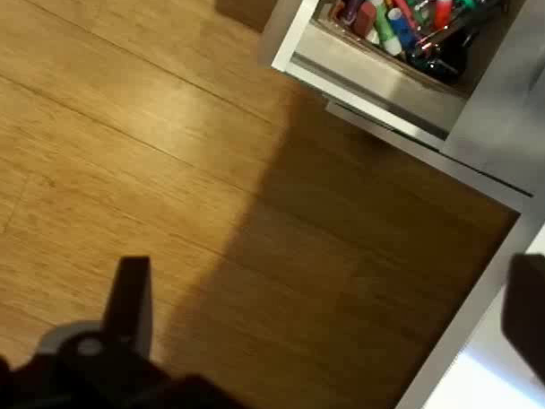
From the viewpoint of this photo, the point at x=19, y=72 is 1.15 metres away.
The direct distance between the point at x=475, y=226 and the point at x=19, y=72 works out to 0.95 metres.
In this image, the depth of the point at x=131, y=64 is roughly 1.18 metres.
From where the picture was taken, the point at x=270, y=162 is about 1.28 metres away.
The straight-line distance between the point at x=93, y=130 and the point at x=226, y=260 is 0.37 metres.
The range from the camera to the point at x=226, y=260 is 1.32 metres.
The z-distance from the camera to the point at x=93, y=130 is 1.20 metres.
